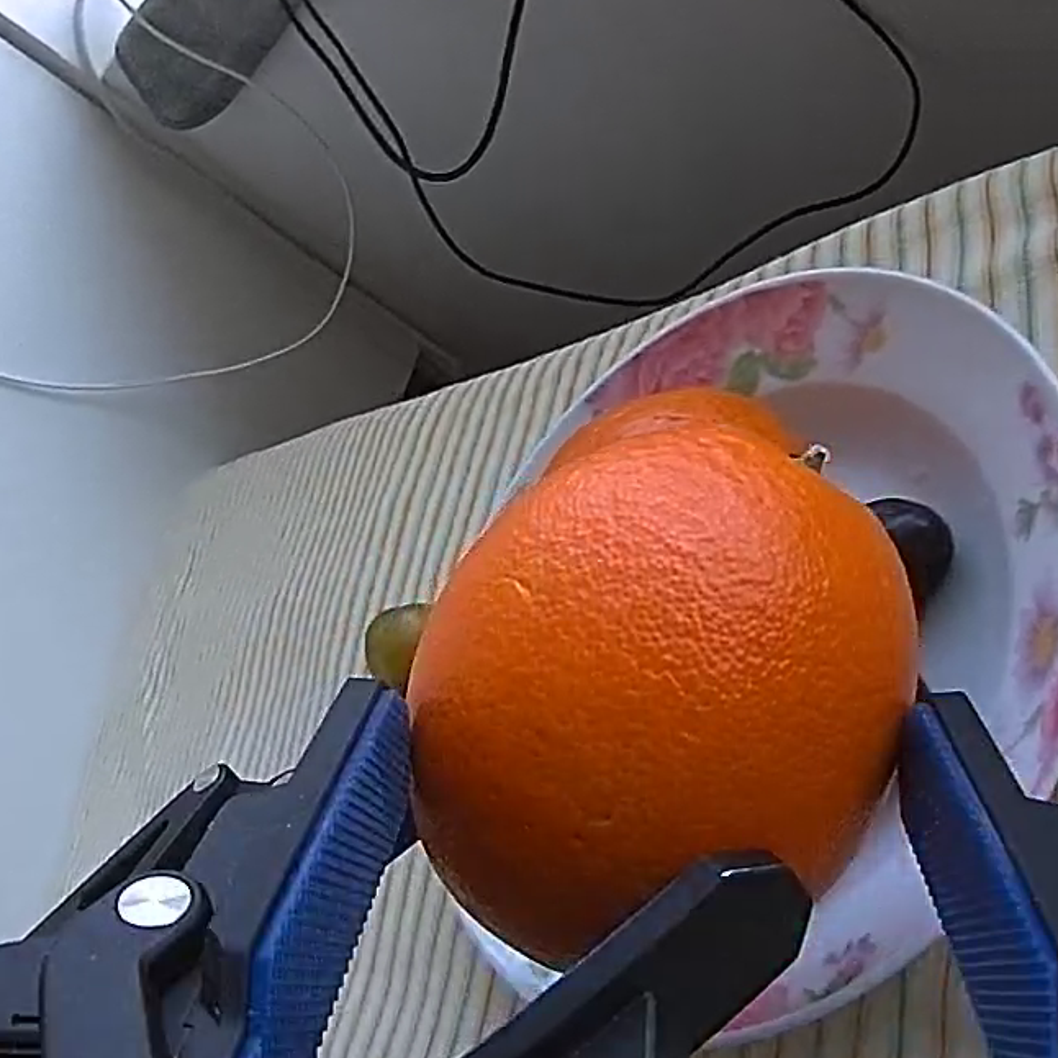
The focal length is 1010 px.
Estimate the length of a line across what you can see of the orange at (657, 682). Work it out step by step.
True span: about 6.0 cm
Edge pixels: (413, 750), (912, 612)
Apparent span = sqrt((912 - 413)^2 + (750 - 612)^2) = 518 px
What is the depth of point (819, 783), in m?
0.106
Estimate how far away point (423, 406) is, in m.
0.407
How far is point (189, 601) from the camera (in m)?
0.495
